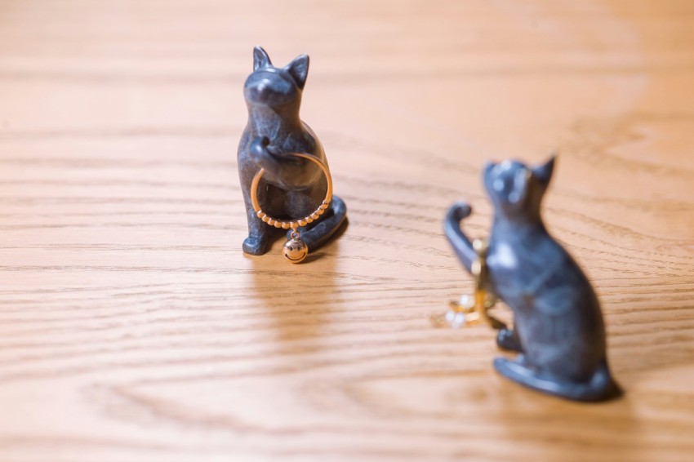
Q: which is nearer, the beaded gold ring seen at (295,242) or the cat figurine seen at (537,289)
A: The cat figurine is closer to the camera.
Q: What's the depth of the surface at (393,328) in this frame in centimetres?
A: 29.3 centimeters or so.
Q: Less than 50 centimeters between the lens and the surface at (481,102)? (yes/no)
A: yes
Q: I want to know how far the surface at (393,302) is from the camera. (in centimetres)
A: Somewhere near 30.2 centimeters.
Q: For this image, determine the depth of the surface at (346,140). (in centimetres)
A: Approximately 37.5 centimeters.
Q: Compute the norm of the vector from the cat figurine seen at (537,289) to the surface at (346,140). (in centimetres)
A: Roughly 12.6 centimeters in a straight line.
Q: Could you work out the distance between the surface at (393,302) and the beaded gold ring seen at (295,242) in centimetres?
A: ~3.0 centimeters
